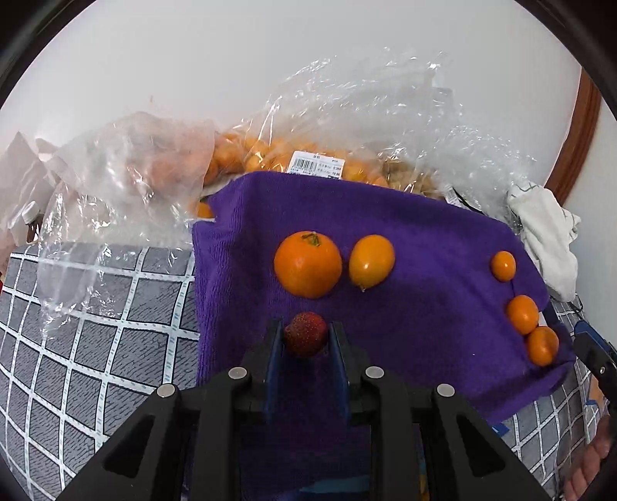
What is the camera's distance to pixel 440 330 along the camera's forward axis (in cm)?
15.2

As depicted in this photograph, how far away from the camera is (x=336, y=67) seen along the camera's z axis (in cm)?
20.4

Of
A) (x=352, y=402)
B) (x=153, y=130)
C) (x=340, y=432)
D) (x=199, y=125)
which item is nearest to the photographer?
(x=352, y=402)

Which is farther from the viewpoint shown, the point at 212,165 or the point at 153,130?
the point at 212,165

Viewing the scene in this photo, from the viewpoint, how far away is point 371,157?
0.27 metres

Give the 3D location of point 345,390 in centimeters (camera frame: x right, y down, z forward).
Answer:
(1.4, 4.1, 7.1)

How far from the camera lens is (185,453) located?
50 mm

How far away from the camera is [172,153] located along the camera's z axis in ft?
0.60

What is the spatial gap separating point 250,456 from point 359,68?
37.0 centimetres

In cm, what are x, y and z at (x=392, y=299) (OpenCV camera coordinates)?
(6.4, 2.4, 16.4)

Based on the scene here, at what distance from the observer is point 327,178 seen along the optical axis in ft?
0.65

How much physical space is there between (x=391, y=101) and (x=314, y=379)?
324 mm

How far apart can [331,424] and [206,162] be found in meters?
0.23

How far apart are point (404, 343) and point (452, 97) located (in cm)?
36.7

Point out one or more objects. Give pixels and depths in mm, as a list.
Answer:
- purple towel (423, 246): 210 mm

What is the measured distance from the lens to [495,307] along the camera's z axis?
0.561 feet

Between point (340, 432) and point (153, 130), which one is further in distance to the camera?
point (153, 130)

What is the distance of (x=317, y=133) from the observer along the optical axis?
248 mm
